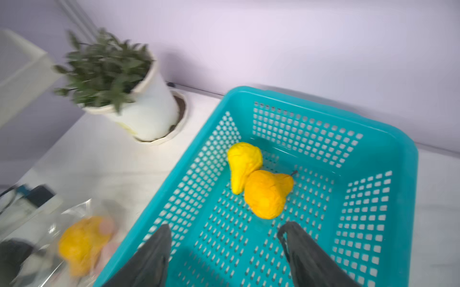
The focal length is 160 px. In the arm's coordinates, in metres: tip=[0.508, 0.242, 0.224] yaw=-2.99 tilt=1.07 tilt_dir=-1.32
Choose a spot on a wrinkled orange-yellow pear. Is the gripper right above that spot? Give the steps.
Wrinkled orange-yellow pear: pixel (245, 154)
Where the gripper would land: (250, 248)
Gap right in the image ≈ 0.004 m
Gap up in the image ≈ 0.125 m
Image right, in the arm's axes = (cos(yaw), sin(yaw)) = (cos(-2.99), sin(-2.99)) = (-0.989, -0.151)
Image up, in the arm's axes = (-sin(yaw), cos(yaw)) = (0.151, -0.989)
Move = gap right × image right + gap up × image up = 0.004 × (-0.989, -0.151) + 0.125 × (0.151, -0.989) = (0.015, -0.124) m
Goal = tip + move = (0.508, 0.242) + (0.015, -0.124) = (0.523, 0.118) m
Distance to move = √(0.015² + (-0.124)²) = 0.125 m
Lined up (within 0.02 m)? 0.125 ≥ 0.02, so no
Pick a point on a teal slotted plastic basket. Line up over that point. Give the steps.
Teal slotted plastic basket: pixel (352, 157)
Where the gripper would land: (250, 248)
Gap right in the image ≈ 0.170 m
Gap up in the image ≈ 0.113 m
Image right, in the arm's axes = (cos(yaw), sin(yaw)) = (cos(-2.99), sin(-2.99)) = (-0.989, -0.151)
Image up, in the arm's axes = (-sin(yaw), cos(yaw)) = (0.151, -0.989)
Move = gap right × image right + gap up × image up = 0.170 × (-0.989, -0.151) + 0.113 × (0.151, -0.989) = (-0.151, -0.137) m
Goal = tip + move = (0.508, 0.242) + (-0.151, -0.137) = (0.357, 0.105) m
Distance to move = √((-0.151)² + (-0.137)²) = 0.204 m
Lined up to begin with (within 0.02 m)? 0.204 ≥ 0.02, so no
